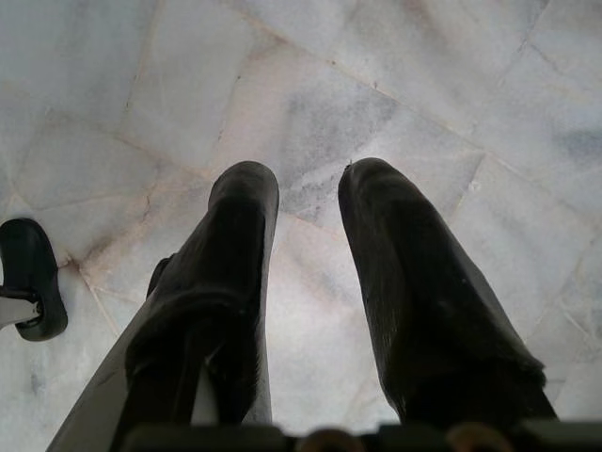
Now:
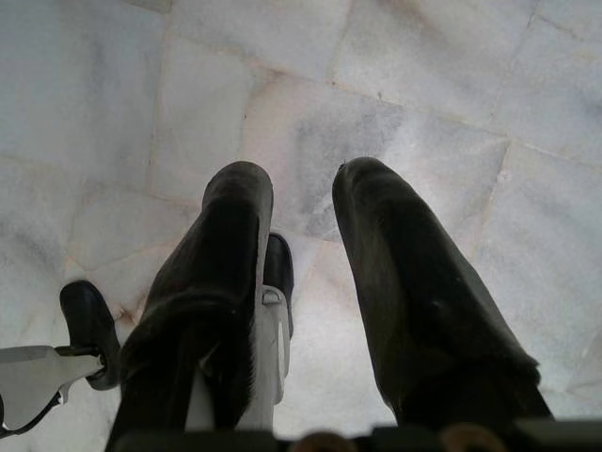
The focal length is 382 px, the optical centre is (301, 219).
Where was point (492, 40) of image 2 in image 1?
[486, 55]
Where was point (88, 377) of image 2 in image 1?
[19, 324]
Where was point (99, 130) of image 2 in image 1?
[74, 57]
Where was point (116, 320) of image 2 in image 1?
[60, 268]
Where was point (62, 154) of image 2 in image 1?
[25, 75]
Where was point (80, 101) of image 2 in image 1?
[57, 20]
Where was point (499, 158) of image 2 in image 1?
[473, 168]
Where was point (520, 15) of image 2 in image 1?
[514, 38]
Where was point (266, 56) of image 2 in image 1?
[271, 19]
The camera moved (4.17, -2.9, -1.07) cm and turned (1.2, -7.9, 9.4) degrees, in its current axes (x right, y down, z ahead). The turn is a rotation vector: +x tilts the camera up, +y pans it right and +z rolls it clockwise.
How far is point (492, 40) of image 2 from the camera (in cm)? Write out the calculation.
Match in image 1: (486, 55)
Lens distortion: small
With the camera's turn undone = (486, 55) rotated by (-1.2, 7.9, -9.4) degrees = (522, 18)
Disparity in x = 522 - 492 = 30 px
Pixels from centre = 522 - 301 = 221 px
Depth = (focal length × move right - pixels from centre × move ahead) / disparity = (382 × 4.17 - 221 × (-1.07)) / 30 = (1592.94 - (-236.47)) / 30 = 1829.41 / 30 = 61.0 cm
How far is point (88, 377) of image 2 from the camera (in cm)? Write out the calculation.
Match in image 1: (19, 324)
Lens distortion: small
With the camera's turn undone = (19, 324) rotated by (-1.2, 7.9, -9.4) degrees = (111, 361)
Disparity in x = 111 - 88 = 23 px
Pixels from centre = 111 - 301 = -190 px
Depth = (focal length × move right - pixels from centre × move ahead) / disparity = (382 × 4.17 - (-190) × (-1.07)) / 23 = (1592.94 - 203.3) / 23 = 1389.64 / 23 = 60.4 cm
